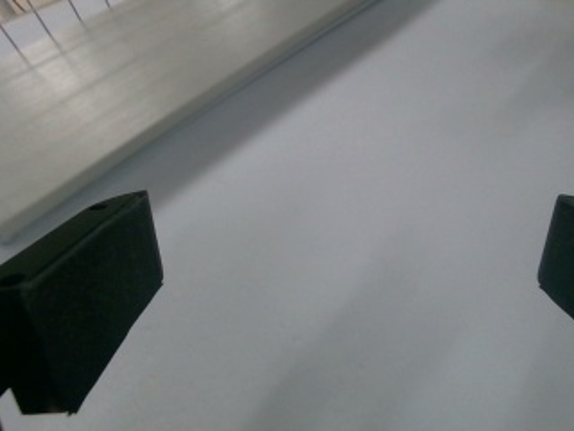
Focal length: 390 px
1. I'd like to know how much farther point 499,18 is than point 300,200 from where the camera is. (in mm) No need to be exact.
81 mm
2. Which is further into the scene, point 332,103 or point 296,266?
Point 332,103
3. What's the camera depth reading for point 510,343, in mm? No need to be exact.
152 mm
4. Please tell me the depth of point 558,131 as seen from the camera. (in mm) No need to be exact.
215 mm
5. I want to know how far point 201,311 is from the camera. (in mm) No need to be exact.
177 mm
